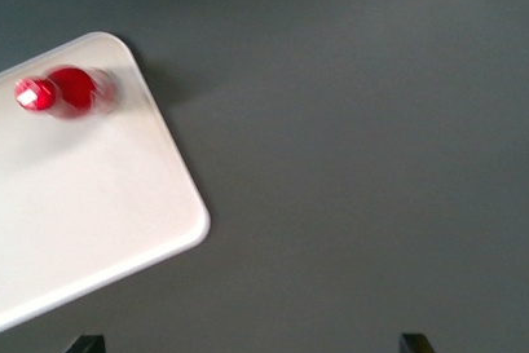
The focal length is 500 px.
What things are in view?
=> Bottle, white board or tray, grey surface, black gripper tips
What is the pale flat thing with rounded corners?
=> It looks like a white tray or board.
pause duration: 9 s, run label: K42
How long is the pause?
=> The pause is 9 s long.
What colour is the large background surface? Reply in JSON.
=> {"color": "grey"}
After a 20 inches push forward along its pointing axis, is the end effector still shy of the bottle @ [66, 93]? Answer in JSON.
=> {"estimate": false}
